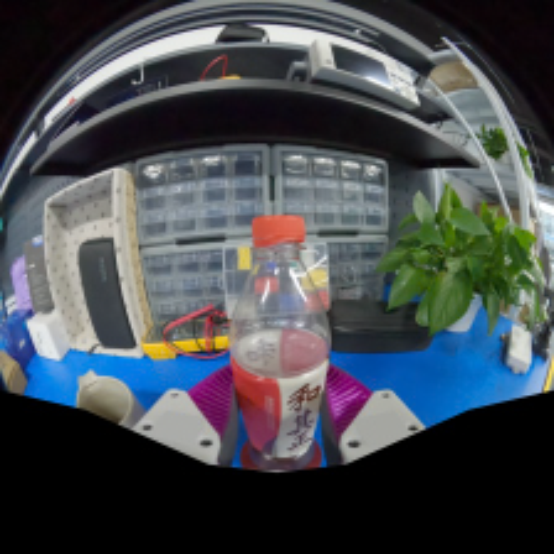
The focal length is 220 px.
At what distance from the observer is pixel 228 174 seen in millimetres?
369

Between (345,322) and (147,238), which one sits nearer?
(345,322)

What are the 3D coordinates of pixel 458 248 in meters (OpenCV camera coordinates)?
(0.323, -0.049, 0.280)

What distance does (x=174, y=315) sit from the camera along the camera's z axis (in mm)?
417

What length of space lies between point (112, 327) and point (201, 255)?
0.764ft

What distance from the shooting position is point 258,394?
96mm

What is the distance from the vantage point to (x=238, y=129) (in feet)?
1.346

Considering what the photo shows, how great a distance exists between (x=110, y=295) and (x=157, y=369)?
15.4 cm

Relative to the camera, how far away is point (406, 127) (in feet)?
0.975

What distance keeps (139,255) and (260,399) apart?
1.277 ft

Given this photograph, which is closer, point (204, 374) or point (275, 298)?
point (275, 298)

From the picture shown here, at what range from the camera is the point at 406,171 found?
567mm

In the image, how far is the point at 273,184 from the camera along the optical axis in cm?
39.1

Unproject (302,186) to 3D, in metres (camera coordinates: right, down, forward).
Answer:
(0.048, -0.176, 0.400)

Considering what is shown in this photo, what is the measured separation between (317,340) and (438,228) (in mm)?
371

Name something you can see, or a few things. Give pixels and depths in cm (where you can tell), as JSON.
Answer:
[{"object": "blue table", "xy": [421, 372], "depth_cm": 27.8}, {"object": "green potted plant", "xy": [458, 260], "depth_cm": 25.5}, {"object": "clear plastic water bottle", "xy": [278, 335]}]

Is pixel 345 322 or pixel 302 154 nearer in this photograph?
pixel 345 322

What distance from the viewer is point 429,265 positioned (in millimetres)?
308
